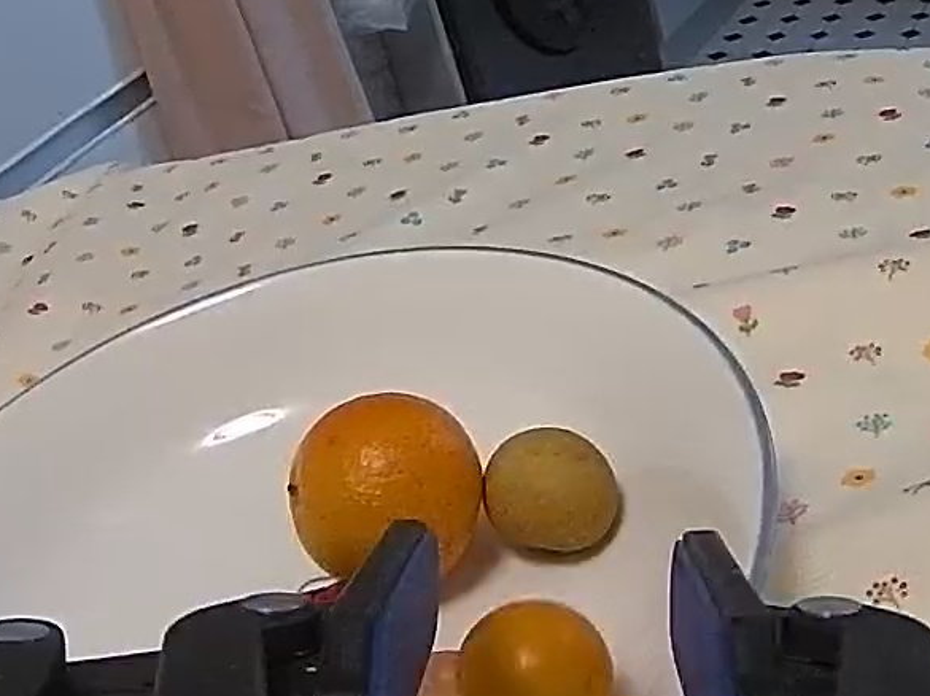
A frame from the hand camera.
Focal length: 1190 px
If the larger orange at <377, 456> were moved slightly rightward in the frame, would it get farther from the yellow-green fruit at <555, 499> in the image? no
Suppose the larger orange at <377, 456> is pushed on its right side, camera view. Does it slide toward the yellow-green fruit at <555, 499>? no
